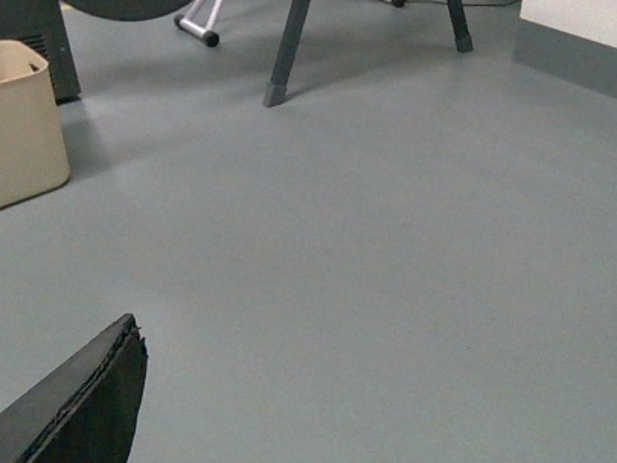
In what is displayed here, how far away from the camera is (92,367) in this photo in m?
0.086

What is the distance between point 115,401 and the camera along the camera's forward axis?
0.091 m

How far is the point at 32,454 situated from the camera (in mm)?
72

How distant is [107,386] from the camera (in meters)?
0.087

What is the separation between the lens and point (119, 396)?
0.302ft

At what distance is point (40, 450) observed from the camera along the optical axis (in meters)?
0.073
